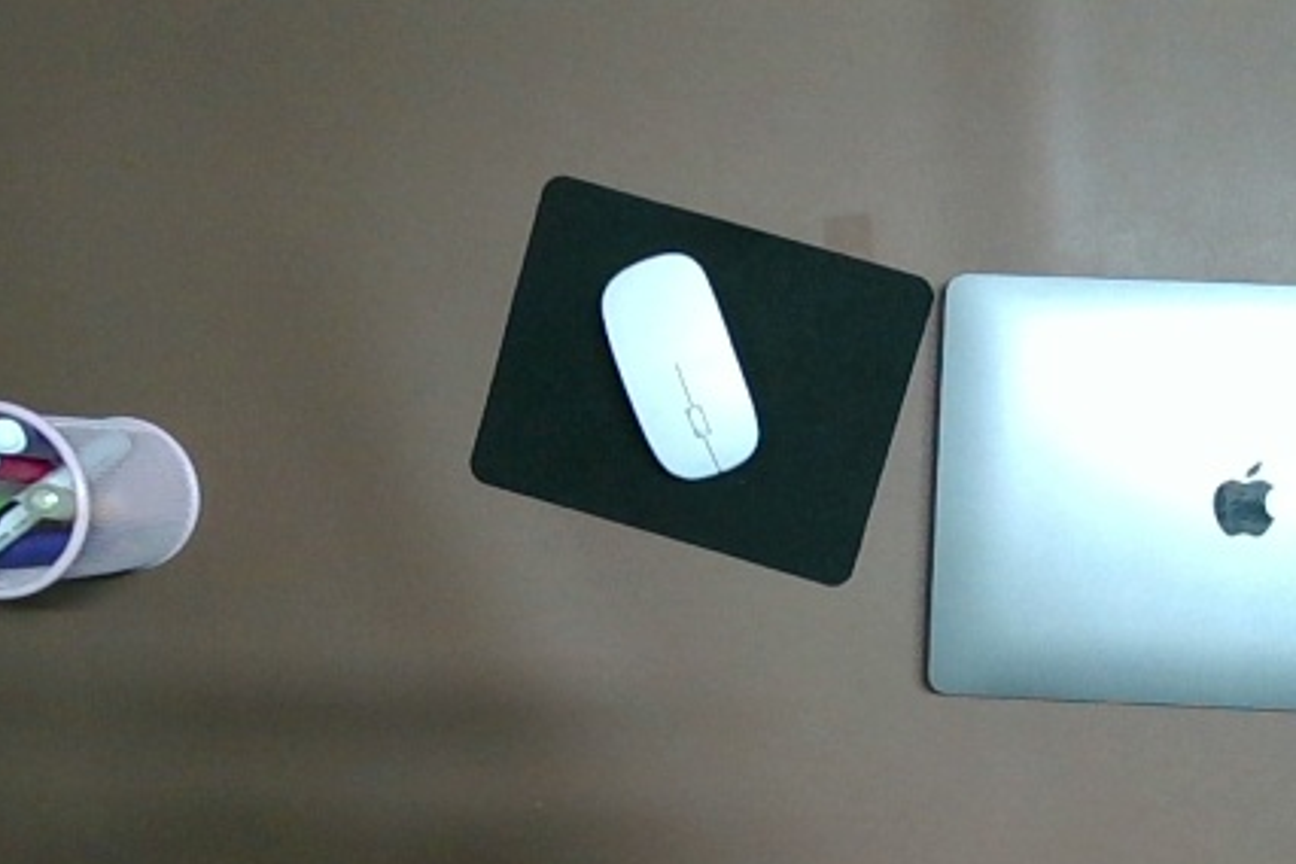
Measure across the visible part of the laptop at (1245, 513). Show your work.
Physical size ~ 20.9 cm
Opposite edges: (1237, 707), (1255, 288)
Apparent size = sqrt((1255 - 1237)**2 + (707 - 288)**2) = 419 px
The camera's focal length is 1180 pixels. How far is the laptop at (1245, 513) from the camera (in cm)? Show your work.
Distance from the camera = focal length * physical size / apparent size = 1180 * 20.9 / 419 = 58.9 cm
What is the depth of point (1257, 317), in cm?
57.9
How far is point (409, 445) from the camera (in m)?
0.62
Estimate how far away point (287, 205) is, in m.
0.61
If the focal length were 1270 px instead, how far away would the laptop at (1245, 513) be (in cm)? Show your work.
Distance from the camera = focal length * physical size / apparent size = 1270 * 20.9 / 419 = 63.3 cm
